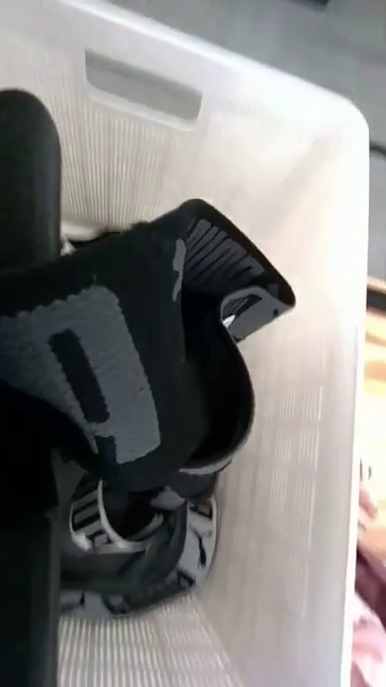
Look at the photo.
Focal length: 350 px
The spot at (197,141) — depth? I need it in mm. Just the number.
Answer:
266
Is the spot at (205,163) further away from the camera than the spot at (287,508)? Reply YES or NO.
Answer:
YES
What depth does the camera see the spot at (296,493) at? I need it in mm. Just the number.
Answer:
204
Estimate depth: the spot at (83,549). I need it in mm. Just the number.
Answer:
214
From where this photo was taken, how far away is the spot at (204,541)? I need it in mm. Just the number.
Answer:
271
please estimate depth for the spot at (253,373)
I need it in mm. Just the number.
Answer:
292
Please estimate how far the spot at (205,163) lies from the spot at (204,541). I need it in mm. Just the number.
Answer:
304
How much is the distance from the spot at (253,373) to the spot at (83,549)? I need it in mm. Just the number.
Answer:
177
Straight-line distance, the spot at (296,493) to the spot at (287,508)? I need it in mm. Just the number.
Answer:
12
